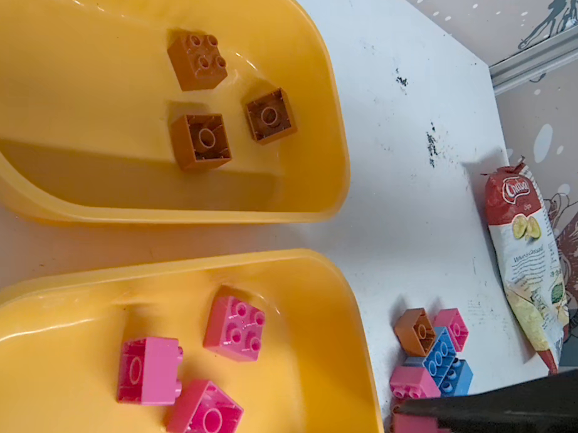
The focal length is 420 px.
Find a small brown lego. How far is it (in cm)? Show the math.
Location: (197, 61)
Edges: (174, 68), (218, 52)
Apparent span = sqrt((218 - 174)^2 + (68 - 52)^2) = 47 px
Physical span ≈ 3.5 cm
Distance from the camera = focal length * physical span / apparent span = 420 * 3.5 / 47 = 31.3 cm
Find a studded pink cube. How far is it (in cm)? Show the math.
Location: (234, 321)
Edges: (208, 321), (261, 335)
Apparent span = sqrt((261 - 208)^2 + (335 - 321)^2) = 55 px
Physical span ≈ 3.6 cm
Distance from the camera = focal length * physical span / apparent span = 420 * 3.6 / 55 = 27.5 cm
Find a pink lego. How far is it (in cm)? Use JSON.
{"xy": [151, 358], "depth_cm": 21.9}
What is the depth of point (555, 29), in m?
0.728
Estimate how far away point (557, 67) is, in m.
0.759
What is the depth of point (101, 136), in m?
0.262
